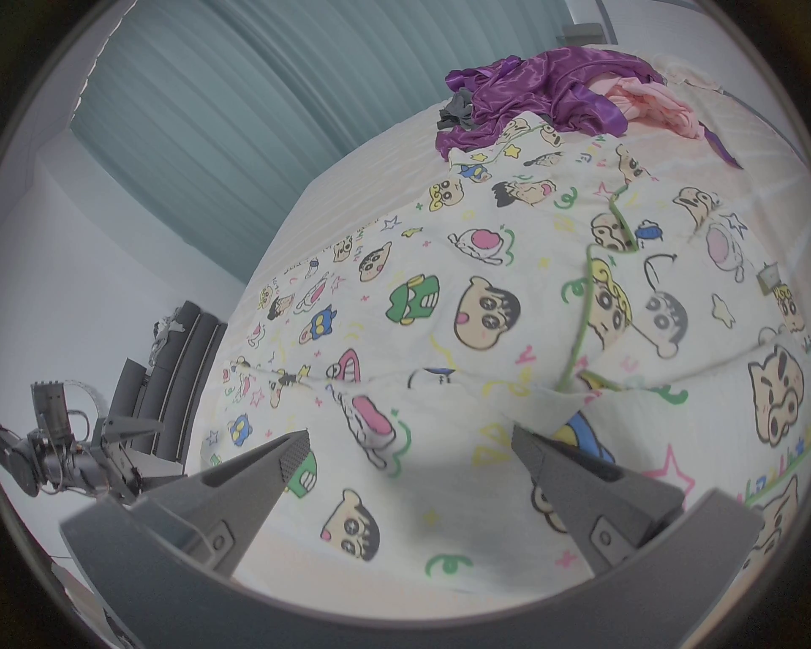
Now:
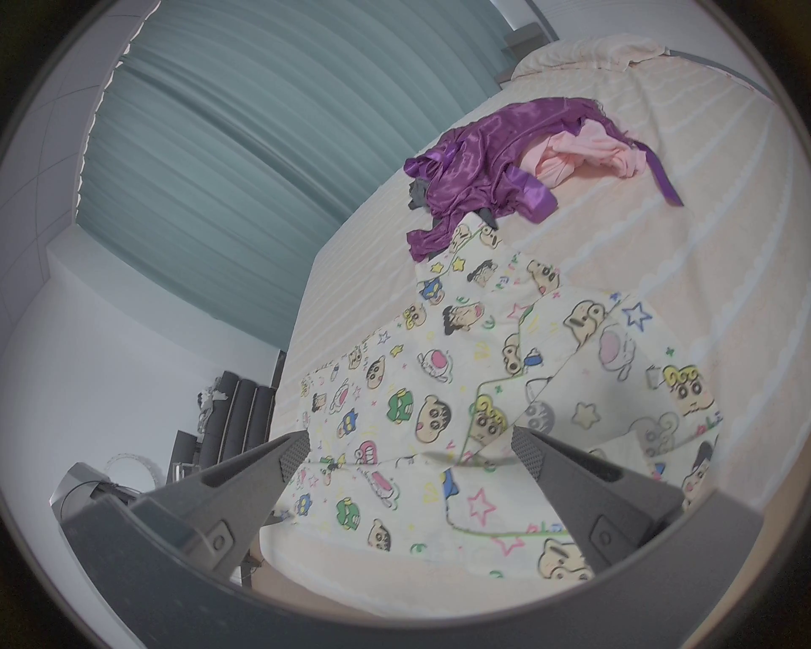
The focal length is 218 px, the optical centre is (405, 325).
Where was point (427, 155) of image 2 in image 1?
[477, 69]
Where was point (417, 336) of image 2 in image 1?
[446, 217]
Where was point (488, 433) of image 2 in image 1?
[612, 326]
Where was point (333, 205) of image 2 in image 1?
[339, 137]
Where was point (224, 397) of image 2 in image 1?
[181, 329]
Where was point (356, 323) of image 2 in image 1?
[350, 222]
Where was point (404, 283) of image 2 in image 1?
[426, 178]
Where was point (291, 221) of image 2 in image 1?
[290, 145]
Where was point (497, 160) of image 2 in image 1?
[563, 78]
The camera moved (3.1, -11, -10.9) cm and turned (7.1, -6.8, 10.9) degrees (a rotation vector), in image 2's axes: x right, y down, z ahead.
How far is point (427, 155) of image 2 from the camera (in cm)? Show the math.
In image 1: (477, 69)
Lens distortion: too large to triangulate
Estimated depth ~ 40.9 cm
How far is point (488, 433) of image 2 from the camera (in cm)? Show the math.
In image 1: (612, 326)
Lens distortion: too large to triangulate
Estimated depth ~ 18.0 cm
